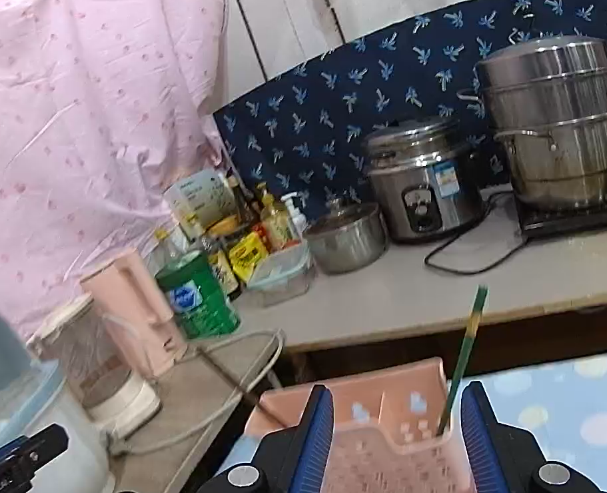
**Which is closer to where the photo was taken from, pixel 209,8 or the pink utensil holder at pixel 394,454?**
the pink utensil holder at pixel 394,454

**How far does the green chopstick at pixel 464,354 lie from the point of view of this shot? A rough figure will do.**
about 31 cm

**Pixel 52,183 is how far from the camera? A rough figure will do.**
about 78 cm

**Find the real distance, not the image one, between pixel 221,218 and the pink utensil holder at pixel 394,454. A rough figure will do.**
about 105 cm

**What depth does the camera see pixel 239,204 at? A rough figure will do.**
about 120 cm

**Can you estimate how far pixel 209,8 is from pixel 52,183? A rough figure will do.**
about 77 cm

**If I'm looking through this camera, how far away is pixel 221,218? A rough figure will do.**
about 127 cm

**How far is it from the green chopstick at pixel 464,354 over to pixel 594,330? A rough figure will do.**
about 45 cm

